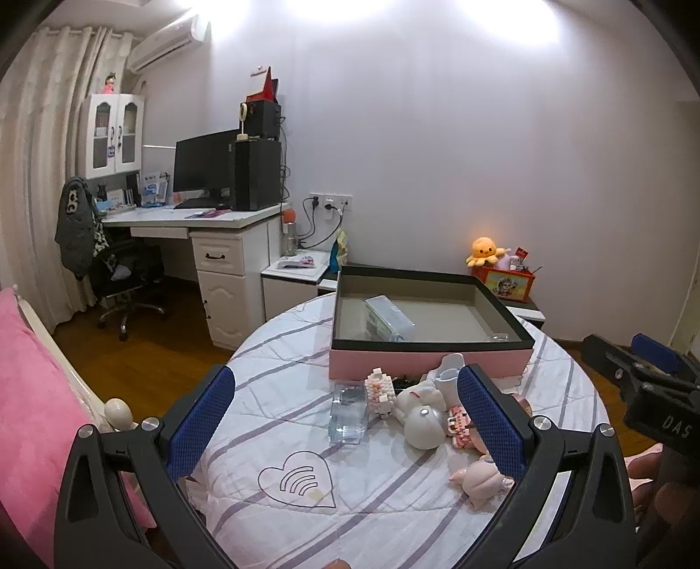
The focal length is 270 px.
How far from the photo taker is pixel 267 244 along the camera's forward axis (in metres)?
1.347

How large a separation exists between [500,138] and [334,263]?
1180 mm

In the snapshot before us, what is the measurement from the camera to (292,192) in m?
1.516

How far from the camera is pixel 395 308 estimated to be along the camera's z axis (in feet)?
1.167

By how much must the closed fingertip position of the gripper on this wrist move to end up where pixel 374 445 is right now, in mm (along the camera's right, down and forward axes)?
(31, 120, 101)

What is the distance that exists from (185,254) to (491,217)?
2.174m

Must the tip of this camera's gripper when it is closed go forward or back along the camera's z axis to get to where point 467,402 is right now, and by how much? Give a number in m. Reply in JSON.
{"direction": "back", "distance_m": 0.037}

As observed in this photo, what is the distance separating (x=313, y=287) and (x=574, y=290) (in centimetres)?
169.8

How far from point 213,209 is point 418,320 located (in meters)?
1.301

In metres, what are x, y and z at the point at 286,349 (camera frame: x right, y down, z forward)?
(-0.079, 0.086, 0.362)

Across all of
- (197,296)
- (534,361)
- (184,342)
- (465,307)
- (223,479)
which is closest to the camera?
(223,479)

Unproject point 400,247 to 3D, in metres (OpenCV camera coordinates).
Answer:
(0.328, -0.233, 1.505)

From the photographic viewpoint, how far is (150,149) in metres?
1.595

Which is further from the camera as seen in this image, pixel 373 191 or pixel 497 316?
pixel 373 191

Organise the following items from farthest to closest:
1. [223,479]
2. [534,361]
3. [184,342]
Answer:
[184,342] > [534,361] > [223,479]

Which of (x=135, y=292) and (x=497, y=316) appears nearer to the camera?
(x=497, y=316)

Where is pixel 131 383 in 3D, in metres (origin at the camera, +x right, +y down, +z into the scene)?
(-1.115, 0.501, 1.027)

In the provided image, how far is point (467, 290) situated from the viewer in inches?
20.28

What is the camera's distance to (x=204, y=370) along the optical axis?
1.232m

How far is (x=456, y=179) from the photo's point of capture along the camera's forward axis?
4.222 ft

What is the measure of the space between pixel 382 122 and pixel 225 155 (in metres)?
0.910

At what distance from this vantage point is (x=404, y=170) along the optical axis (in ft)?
4.385

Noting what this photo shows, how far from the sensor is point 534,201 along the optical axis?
121.1 centimetres

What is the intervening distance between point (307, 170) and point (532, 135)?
1.345 m

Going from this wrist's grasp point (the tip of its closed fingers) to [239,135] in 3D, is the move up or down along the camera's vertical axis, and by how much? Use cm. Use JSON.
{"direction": "up", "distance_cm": 78.8}

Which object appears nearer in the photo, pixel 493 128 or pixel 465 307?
pixel 465 307

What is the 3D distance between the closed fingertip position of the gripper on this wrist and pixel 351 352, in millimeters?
178
